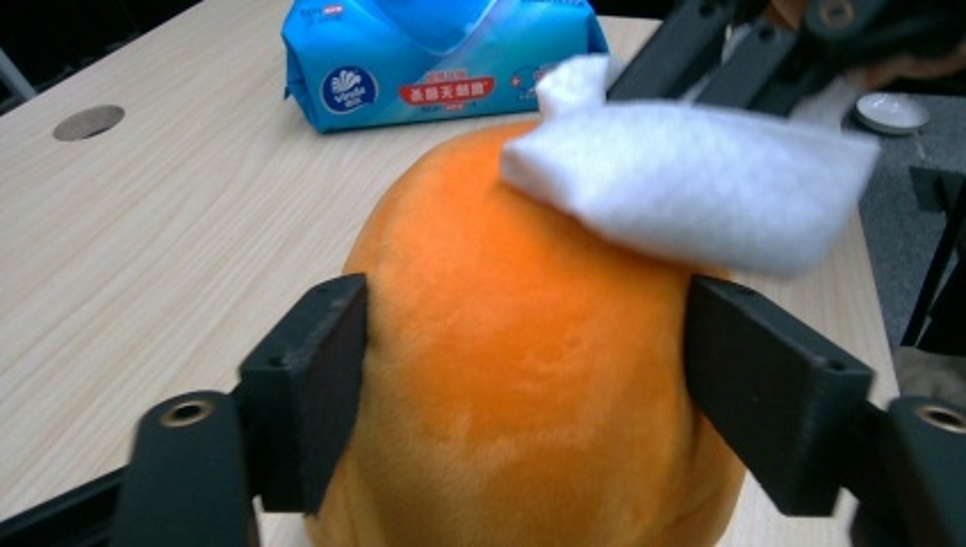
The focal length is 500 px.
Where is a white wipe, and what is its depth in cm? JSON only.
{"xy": [718, 188], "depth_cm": 7.7}
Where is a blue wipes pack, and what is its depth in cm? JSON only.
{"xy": [397, 62], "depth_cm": 29.9}
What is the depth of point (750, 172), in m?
0.077
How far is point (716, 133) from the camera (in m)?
0.078
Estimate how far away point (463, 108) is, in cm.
32.3
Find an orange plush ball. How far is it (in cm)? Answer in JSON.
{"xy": [534, 441], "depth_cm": 7.6}
